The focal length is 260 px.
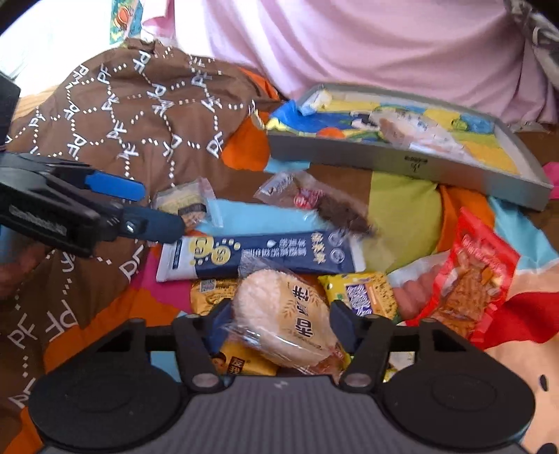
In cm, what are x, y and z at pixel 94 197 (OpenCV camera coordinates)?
(-9.3, -2.2, 10.3)

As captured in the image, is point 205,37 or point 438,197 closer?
point 438,197

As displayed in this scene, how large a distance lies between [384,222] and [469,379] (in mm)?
192

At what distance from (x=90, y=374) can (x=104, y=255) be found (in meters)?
0.184

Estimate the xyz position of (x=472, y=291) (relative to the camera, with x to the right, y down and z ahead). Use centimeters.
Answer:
(14.9, 3.8, 16.1)

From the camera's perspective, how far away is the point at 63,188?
3.69 inches

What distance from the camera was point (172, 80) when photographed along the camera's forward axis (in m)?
0.312

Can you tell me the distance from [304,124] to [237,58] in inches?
9.86

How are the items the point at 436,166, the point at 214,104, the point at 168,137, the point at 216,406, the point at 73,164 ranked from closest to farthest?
the point at 216,406 < the point at 73,164 < the point at 436,166 < the point at 168,137 < the point at 214,104

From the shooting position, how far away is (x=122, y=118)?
0.287m

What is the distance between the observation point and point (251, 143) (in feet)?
1.124

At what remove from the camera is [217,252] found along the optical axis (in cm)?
21.2

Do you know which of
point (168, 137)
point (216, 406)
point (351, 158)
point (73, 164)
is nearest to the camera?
point (216, 406)

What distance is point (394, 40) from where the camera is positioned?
337 mm

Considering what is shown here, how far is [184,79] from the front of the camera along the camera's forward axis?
315 millimetres

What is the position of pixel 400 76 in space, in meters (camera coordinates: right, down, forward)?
(0.219, -0.309, 0.373)

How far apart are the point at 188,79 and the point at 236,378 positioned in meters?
0.404

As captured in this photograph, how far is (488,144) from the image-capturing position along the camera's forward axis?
0.969ft

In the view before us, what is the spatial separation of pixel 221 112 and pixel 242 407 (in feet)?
1.168

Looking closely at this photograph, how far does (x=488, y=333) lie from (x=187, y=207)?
0.910 feet

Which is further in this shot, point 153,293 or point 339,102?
point 339,102

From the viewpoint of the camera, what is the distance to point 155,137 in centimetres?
27.4
